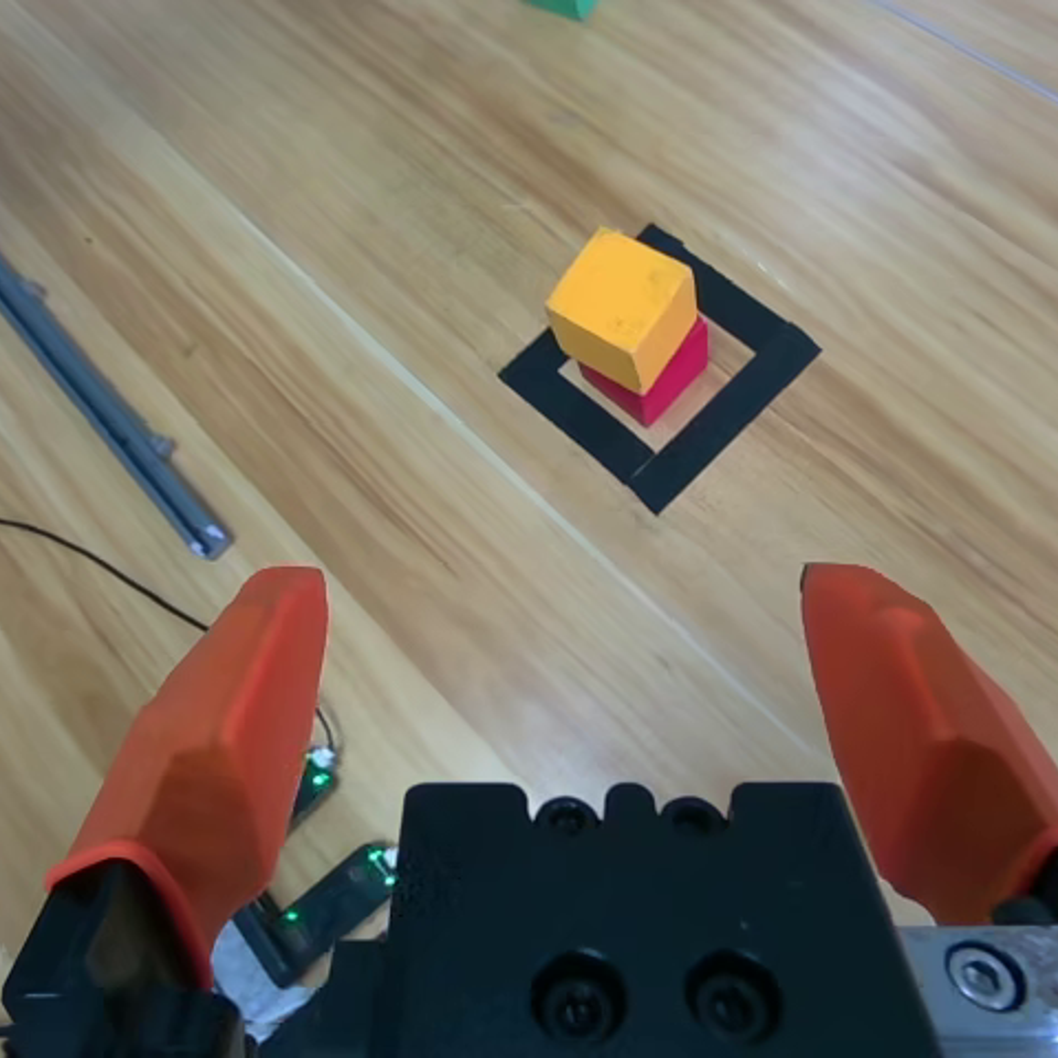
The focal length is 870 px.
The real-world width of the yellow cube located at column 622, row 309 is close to 0.052 m.
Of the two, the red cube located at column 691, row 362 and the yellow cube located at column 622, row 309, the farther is the red cube.
